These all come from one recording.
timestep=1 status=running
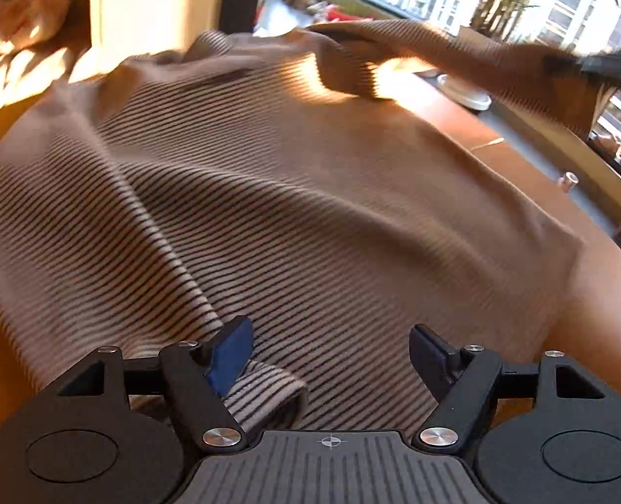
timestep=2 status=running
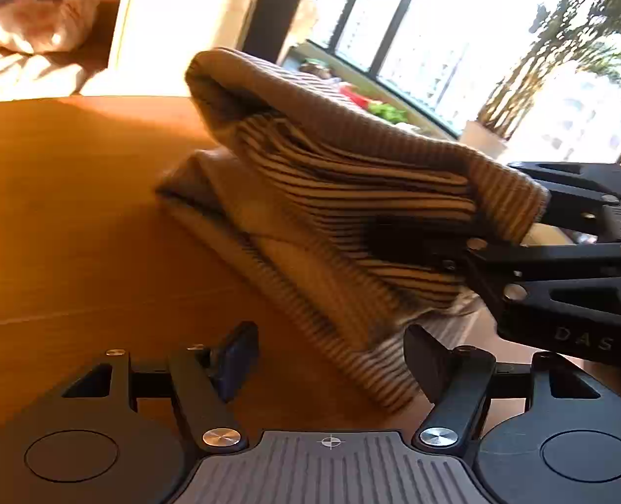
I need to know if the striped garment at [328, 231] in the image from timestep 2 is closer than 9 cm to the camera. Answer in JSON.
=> {"estimate": false}
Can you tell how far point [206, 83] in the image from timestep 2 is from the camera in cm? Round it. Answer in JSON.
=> {"estimate_cm": 17}
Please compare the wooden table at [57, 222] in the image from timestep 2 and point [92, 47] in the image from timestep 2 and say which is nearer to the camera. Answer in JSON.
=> {"estimate": "wooden table at [57, 222] in the image from timestep 2"}
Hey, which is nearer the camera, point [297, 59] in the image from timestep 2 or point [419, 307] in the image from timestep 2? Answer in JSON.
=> {"estimate": "point [419, 307] in the image from timestep 2"}
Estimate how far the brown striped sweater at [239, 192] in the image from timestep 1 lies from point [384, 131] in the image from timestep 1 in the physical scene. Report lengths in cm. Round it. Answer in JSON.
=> {"estimate_cm": 14}
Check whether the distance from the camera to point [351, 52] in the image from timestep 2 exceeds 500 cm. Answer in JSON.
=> {"estimate": false}
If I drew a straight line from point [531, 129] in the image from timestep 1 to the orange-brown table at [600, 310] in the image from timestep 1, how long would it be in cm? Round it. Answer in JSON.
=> {"estimate_cm": 188}
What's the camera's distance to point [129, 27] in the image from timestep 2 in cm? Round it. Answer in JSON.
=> {"estimate_cm": 49}
